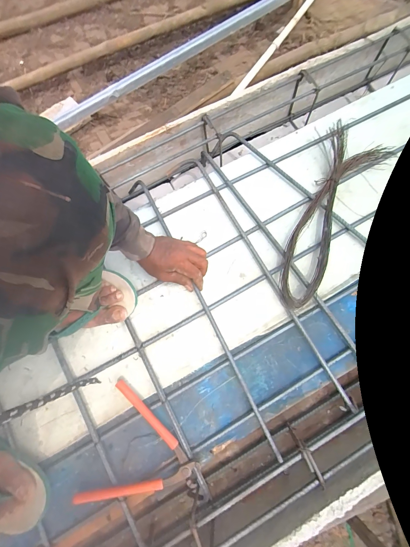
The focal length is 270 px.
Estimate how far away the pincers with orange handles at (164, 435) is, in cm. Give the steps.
Edges: (123, 379), (75, 505)
True size ≈ 24.4 cm
Size in the image = √((123 - 75)² + (505 - 379)²) = 135 px
Depth = focal length · true size / size in the image = 270 · 24.4 / 135 = 48.8 cm
